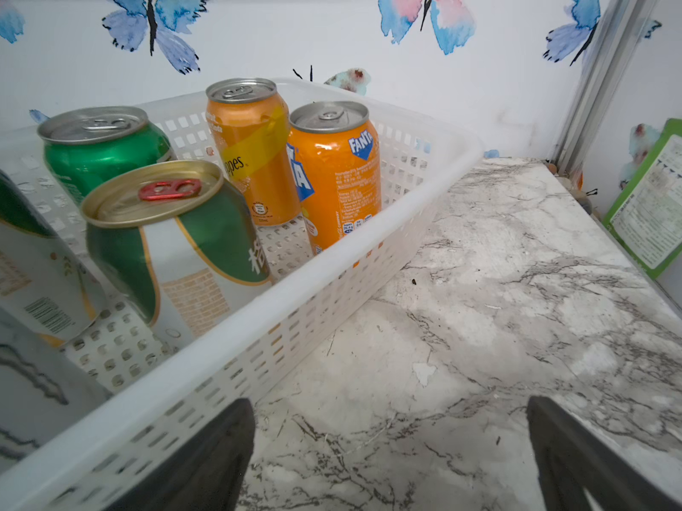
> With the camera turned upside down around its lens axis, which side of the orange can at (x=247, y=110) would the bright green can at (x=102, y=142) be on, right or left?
right
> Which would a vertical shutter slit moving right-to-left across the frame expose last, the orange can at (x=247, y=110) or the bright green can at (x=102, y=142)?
the bright green can
